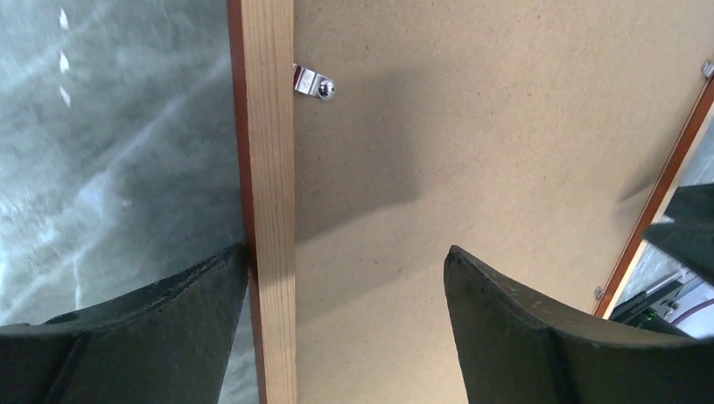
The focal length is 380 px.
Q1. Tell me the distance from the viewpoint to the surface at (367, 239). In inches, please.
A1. Approx. 6.9 inches

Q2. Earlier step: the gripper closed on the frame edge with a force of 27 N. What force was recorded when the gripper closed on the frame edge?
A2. The recorded force was 27 N.

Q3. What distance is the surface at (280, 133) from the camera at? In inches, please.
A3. Approx. 4.9 inches

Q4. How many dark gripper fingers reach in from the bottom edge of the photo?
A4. There are two.

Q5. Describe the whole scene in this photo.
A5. A close-up view from above shows the back of what looks like a picture frame, with a flat tan panel held inside reddish-brown and light wood edges. It rests on a grey surface with pale streaks, and two dark gripper fingers reach in from the bottom of the view. Another dark object and some cables can be seen at the right side.

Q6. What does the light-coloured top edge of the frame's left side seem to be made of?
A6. It seems to be made of wood.

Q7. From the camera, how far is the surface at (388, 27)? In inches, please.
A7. Approx. 5.3 inches

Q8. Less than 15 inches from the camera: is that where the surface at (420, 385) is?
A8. Yes

